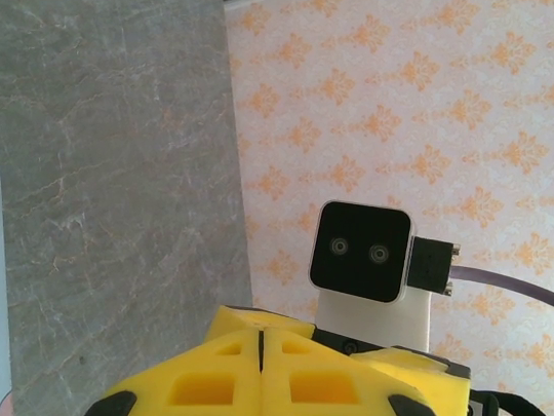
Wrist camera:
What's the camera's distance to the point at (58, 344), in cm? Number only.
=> 27.2
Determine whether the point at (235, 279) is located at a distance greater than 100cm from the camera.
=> No
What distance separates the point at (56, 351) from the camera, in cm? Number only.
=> 27.1
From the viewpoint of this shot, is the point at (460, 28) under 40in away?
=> Yes
